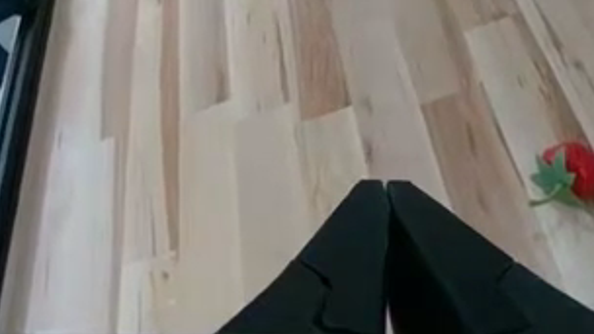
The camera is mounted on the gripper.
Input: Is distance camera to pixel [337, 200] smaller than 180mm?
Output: no
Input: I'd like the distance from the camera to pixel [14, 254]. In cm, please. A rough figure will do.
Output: 48
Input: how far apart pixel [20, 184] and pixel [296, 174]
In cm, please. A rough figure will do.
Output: 24
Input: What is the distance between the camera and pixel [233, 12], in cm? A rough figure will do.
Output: 54
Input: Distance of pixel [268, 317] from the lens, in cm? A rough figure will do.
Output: 6
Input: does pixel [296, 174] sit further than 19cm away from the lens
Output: yes
